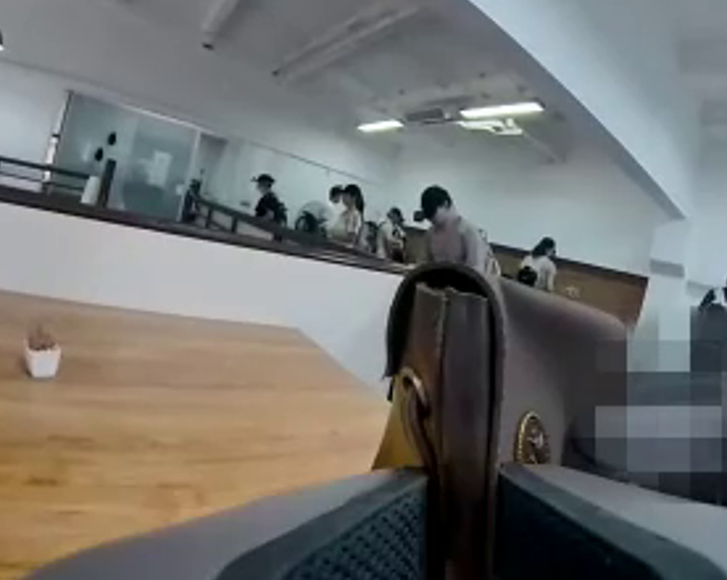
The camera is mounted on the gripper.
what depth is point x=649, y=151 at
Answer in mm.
2486

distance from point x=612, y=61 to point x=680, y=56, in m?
1.425

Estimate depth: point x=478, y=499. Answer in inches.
3.8

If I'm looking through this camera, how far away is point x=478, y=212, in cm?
521.4

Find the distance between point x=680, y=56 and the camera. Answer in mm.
2511

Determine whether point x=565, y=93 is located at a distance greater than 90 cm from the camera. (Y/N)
Y

